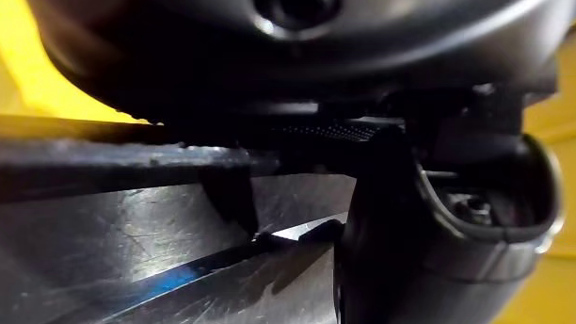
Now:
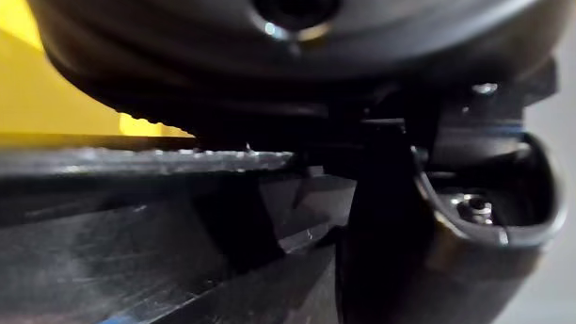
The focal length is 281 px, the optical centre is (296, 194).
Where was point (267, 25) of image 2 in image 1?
moved
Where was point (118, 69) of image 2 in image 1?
on the gripper
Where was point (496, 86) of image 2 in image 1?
on the gripper
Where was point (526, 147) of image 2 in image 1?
on the gripper
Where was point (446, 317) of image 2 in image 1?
on the gripper
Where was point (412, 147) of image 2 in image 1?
on the gripper
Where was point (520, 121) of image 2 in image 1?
on the gripper
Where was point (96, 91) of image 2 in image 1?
on the gripper
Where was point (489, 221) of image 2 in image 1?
on the gripper
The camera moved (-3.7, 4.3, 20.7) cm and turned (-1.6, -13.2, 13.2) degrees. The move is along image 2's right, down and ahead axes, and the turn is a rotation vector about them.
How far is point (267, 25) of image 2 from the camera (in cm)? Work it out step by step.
Same point in image 1: it moved, so can't triangulate
Depth by eye ≈ 4.6 cm
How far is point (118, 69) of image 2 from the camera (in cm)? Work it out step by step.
Same point in image 1: it moves with the camera, so can't triangulate
Depth by eye ≈ 5.3 cm
